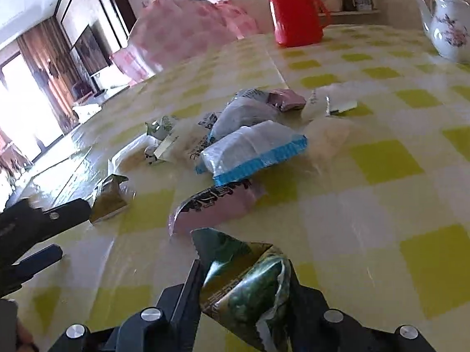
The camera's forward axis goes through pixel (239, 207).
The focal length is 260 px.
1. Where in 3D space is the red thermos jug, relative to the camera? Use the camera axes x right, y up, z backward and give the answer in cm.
(13.3, 50.7, -50.4)
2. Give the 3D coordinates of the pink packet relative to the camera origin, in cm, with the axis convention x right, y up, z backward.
(-2.0, 0.0, -18.7)
